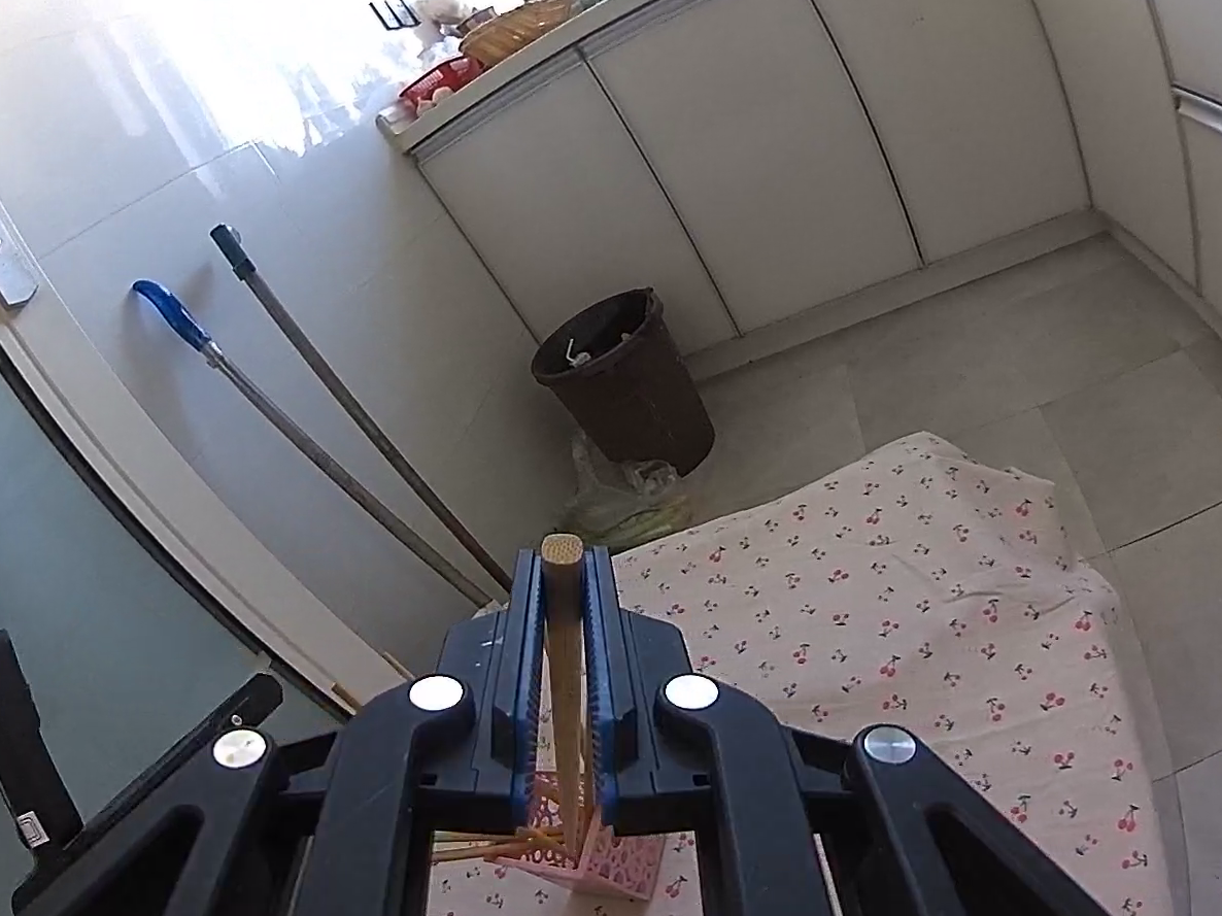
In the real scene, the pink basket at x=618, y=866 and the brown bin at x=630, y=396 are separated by 796 mm, point to point.
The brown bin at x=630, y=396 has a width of 214 mm.
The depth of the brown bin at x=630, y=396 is 1055 mm.
